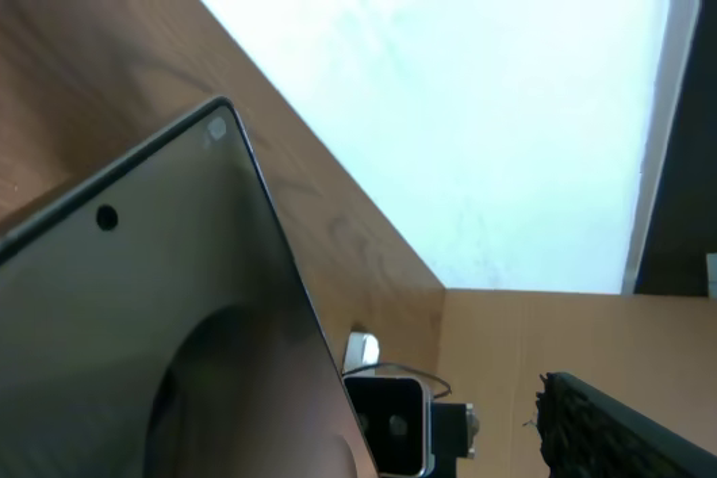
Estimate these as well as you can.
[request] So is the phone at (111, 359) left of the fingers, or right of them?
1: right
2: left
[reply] 2
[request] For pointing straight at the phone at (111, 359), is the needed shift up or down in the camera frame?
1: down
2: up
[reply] 2
